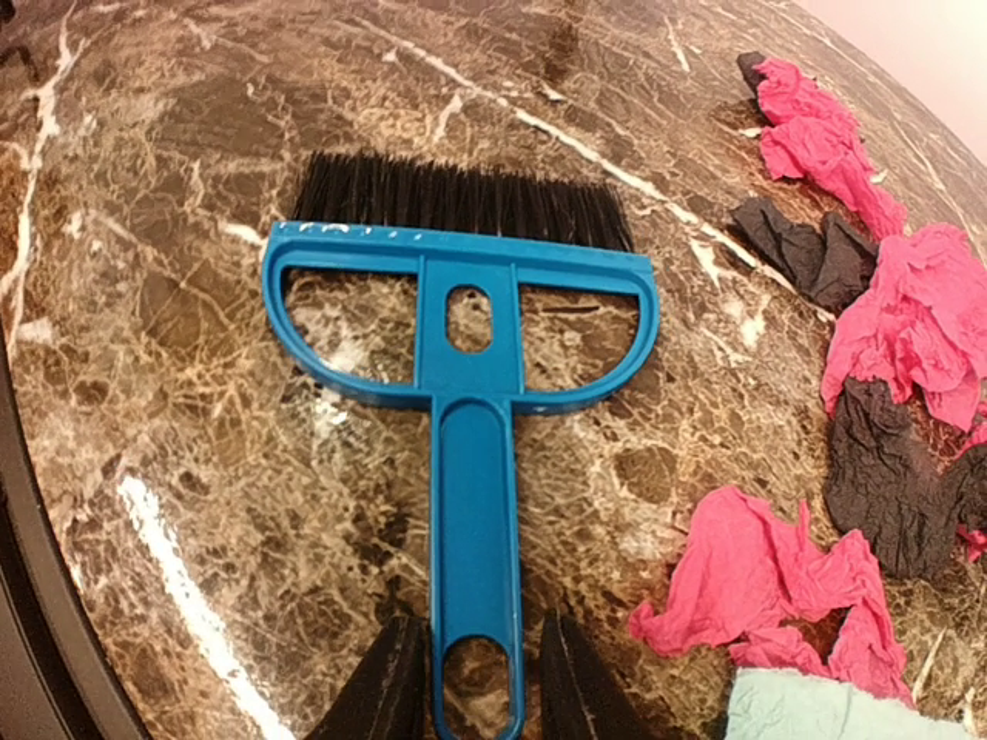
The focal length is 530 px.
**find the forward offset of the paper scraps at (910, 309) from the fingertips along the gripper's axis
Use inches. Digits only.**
3.4

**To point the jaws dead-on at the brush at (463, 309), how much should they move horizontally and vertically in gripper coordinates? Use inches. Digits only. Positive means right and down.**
[-0.2, -1.7]

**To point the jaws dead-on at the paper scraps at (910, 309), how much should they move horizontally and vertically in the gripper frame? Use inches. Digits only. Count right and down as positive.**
[+6.4, -1.7]

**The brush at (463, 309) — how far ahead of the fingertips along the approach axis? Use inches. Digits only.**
2.7

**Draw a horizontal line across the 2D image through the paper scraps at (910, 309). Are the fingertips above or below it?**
below

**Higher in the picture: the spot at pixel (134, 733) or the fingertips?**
the fingertips

